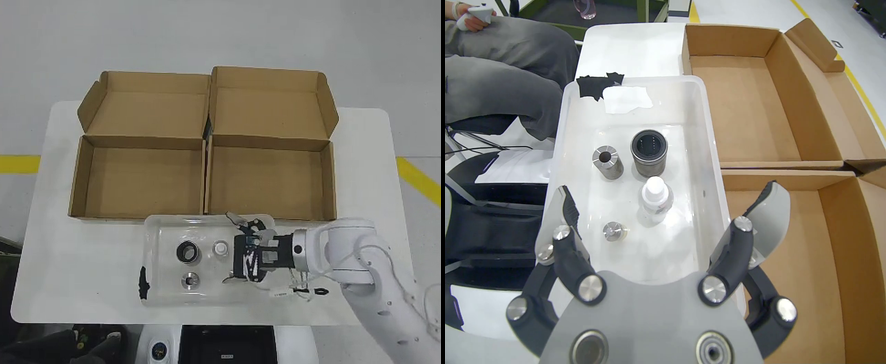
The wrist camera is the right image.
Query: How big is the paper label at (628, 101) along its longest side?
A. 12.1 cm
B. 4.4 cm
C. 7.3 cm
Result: C
